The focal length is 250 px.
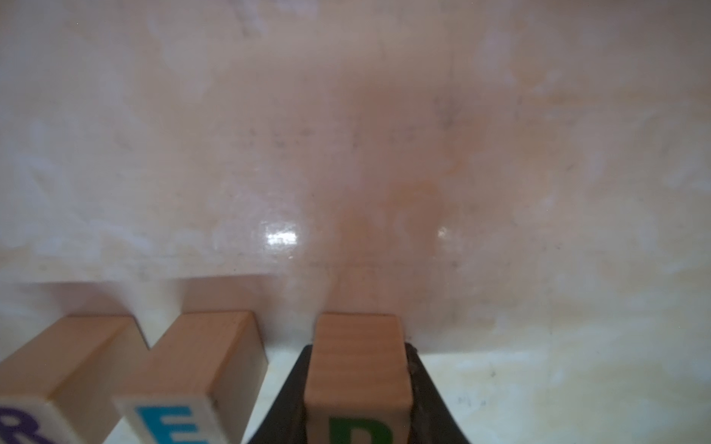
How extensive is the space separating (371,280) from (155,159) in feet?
0.251

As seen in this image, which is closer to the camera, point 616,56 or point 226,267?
point 616,56

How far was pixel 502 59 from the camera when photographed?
0.208ft

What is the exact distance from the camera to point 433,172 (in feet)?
0.246

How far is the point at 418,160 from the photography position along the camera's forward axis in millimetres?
74

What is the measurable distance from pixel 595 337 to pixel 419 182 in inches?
3.54

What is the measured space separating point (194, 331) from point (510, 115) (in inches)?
4.65

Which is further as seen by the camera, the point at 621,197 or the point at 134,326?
the point at 134,326

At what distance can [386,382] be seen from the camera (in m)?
0.071

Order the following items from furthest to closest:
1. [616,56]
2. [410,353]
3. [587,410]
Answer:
[587,410] > [410,353] > [616,56]

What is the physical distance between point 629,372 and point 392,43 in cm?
14.5

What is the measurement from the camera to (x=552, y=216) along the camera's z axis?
7.9cm

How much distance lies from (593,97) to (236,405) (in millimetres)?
134

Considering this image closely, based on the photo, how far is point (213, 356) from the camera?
0.266ft

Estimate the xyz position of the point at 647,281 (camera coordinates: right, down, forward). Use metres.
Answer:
(0.098, 0.019, 0.087)

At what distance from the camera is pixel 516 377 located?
10.6 cm

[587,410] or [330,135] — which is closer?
[330,135]

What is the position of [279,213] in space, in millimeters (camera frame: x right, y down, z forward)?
(-24, -3, 81)

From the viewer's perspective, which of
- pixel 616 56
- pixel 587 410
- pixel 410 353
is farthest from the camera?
pixel 587 410

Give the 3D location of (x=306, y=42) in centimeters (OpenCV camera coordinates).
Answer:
(-1.2, -4.2, 6.3)

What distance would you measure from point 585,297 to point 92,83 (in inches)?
6.47

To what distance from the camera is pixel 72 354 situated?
8.4cm

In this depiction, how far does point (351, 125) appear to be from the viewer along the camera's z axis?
71mm
